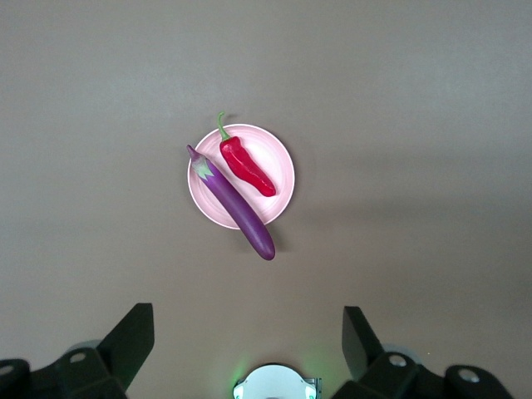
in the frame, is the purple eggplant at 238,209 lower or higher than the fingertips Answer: higher
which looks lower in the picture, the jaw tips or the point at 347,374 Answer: the point at 347,374
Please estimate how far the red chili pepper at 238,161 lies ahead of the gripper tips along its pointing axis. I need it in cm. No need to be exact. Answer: about 42 cm
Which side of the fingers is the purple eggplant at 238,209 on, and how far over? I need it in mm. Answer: 44 mm left
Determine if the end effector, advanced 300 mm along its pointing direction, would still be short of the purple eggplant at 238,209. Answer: yes
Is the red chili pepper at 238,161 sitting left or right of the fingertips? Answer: left
